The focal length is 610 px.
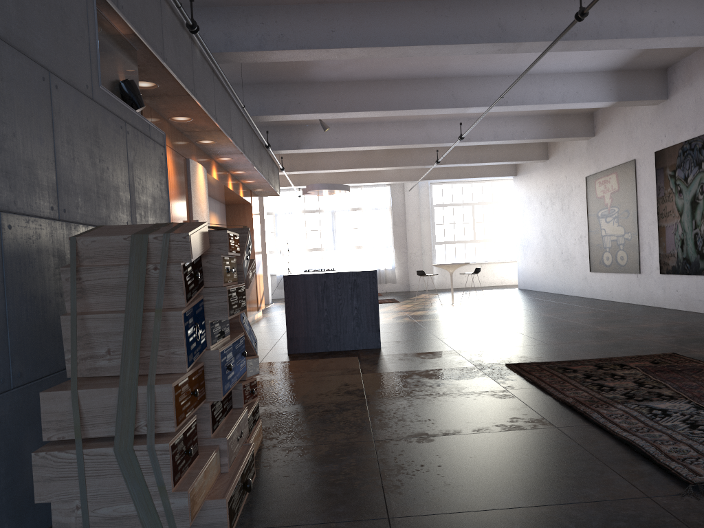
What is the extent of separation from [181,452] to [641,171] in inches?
420

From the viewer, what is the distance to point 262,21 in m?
6.75

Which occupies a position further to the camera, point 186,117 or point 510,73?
point 510,73

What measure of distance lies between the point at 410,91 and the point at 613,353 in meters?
5.50

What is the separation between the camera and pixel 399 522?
2.46 meters

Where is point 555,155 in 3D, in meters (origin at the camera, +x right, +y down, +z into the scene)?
(4.45, -3.07, 15.29)

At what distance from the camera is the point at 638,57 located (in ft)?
30.6

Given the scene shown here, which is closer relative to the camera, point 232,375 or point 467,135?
point 232,375

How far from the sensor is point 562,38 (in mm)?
6965

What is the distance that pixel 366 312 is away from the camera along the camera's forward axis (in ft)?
24.5

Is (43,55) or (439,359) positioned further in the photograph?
(439,359)

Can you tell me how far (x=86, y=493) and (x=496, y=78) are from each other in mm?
9175

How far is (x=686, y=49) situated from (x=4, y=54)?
932 cm

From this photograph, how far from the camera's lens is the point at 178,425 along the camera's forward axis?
2231 millimetres

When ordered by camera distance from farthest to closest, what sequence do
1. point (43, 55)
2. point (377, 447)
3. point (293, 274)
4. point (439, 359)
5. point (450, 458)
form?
point (293, 274) > point (439, 359) > point (377, 447) > point (450, 458) > point (43, 55)

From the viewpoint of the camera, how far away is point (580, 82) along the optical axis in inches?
390

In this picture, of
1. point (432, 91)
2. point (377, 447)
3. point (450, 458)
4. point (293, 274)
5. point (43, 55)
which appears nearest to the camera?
point (43, 55)

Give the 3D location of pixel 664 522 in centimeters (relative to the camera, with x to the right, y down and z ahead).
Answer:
(109, 93, 232)

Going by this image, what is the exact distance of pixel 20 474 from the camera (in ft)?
7.88

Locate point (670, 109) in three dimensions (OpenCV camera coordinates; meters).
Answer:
(4.79, -2.74, 9.96)

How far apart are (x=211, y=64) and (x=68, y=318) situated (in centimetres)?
509

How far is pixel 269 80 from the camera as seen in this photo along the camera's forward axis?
31.0ft

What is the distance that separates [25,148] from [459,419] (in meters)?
2.87
